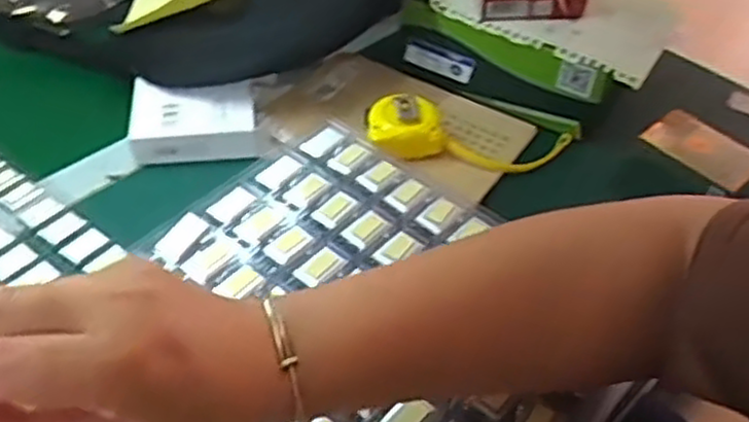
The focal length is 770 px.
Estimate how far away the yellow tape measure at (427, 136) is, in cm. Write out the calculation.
Endpoints: (365, 113), (557, 155)
Real size ≈ 16.4 cm
Size in the image = √((557 - 365)² + (155 - 113)²) = 197 px
Depth = focal length × real size / size in the image = 770 × 16.4 / 197 = 64.1 cm
